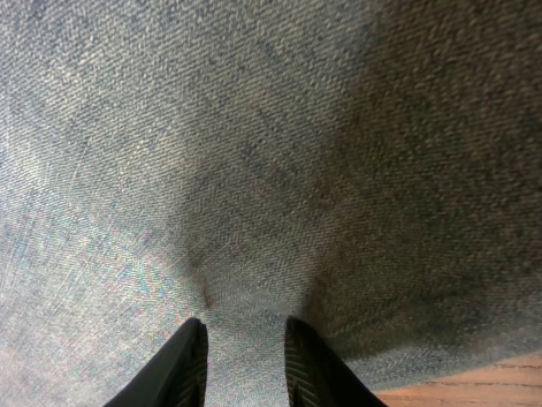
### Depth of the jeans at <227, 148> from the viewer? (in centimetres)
7.5 centimetres.

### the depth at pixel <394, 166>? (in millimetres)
69 millimetres.

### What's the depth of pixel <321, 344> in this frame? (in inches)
3.0 inches.

